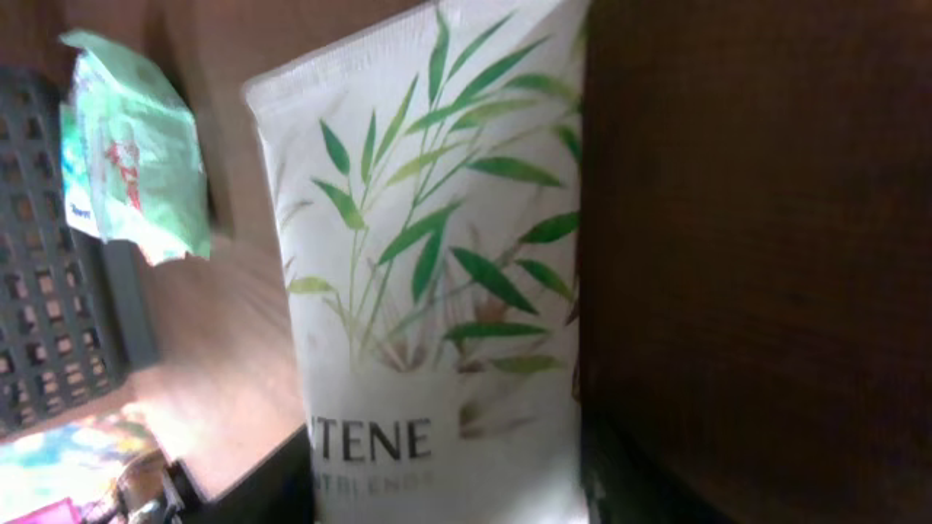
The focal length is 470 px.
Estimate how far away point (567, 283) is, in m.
0.079
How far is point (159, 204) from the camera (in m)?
0.240
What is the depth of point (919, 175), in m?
0.055
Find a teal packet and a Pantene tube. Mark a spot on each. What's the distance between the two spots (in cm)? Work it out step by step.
Teal packet: pixel (131, 152), depth ≈ 23.9 cm
Pantene tube: pixel (418, 118), depth ≈ 7.4 cm
Difference in the image plane ≈ 16.5 cm
Depth difference = 23.9 - 7.4 = 16.5 cm
Distance = √(difference in the image plane² + depth difference²) = √(16.5² + 16.5²) = 23.3 cm
